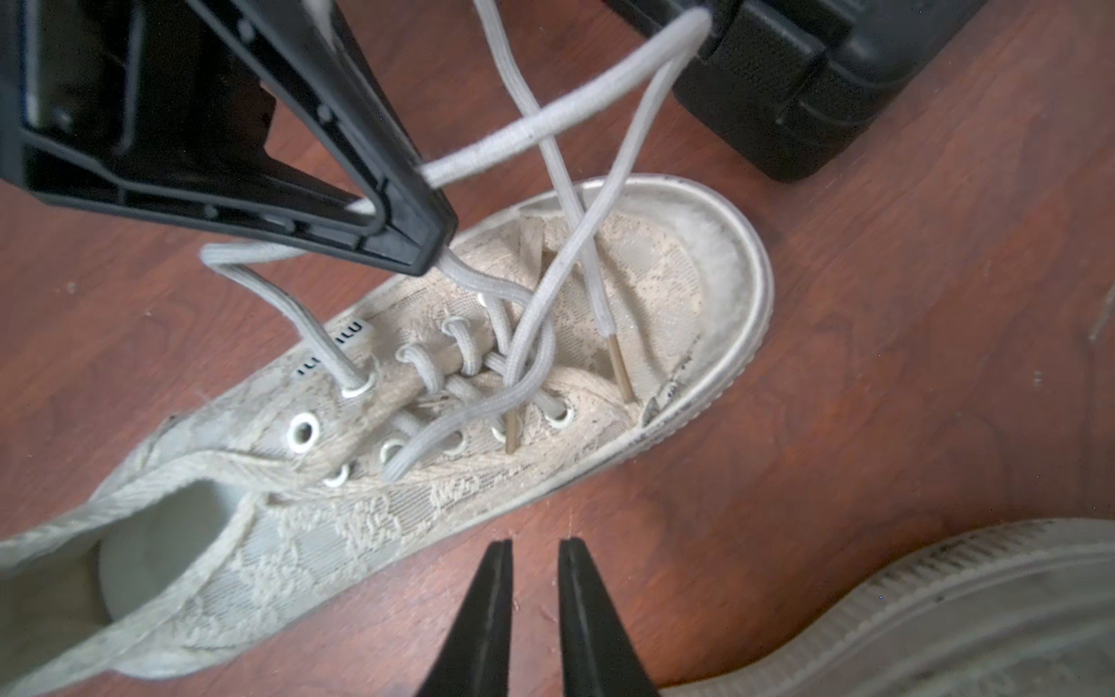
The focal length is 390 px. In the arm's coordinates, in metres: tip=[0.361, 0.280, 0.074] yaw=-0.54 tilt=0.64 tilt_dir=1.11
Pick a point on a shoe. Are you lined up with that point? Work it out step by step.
Shoe: at (989, 615)
Spot straight below the gripper: (550, 508)
Offset right in the picture ~ 0.119 m
Offset up in the picture ~ -0.015 m
Picture right, in the arm's axes = (cos(yaw), sin(yaw)) = (cos(-0.54), sin(-0.54)) = (0.858, -0.514)
Picture up, in the arm's axes = (-sin(yaw), cos(yaw)) = (0.514, 0.858)
Move = offset right * picture right + offset up * picture up = 0.119 * (0.858, -0.514) + (-0.015) * (0.514, 0.858) = (0.094, -0.074) m
New position = tip + move = (0.361, 0.280) + (0.094, -0.074) = (0.455, 0.206) m
Length of the move = sqrt(0.094**2 + (-0.074)**2) = 0.120 m
Lined up (within 0.02 m)? 0.120 >= 0.02, so no
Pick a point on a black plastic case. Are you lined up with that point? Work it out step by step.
Black plastic case: at (799, 71)
Spot straight below the gripper: (550, 508)
Offset right in the picture ~ 0.080 m
Offset up in the picture ~ 0.133 m
Picture right, in the arm's axes = (cos(yaw), sin(yaw)) = (cos(-0.54), sin(-0.54)) = (0.858, -0.514)
Picture up, in the arm's axes = (-sin(yaw), cos(yaw)) = (0.514, 0.858)
Move = offset right * picture right + offset up * picture up = 0.080 * (0.858, -0.514) + 0.133 * (0.514, 0.858) = (0.137, 0.073) m
New position = tip + move = (0.361, 0.280) + (0.137, 0.073) = (0.498, 0.353) m
Length of the move = sqrt(0.137**2 + 0.073**2) = 0.155 m
Lined up (within 0.02 m)? 0.155 >= 0.02, so no
